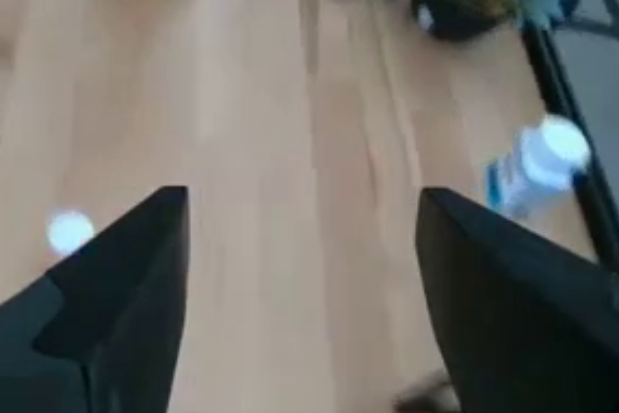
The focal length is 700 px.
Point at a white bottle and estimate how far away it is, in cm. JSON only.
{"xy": [531, 174], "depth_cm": 52.8}
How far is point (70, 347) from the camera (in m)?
0.06
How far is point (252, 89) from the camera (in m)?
0.58
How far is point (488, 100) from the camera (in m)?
0.65
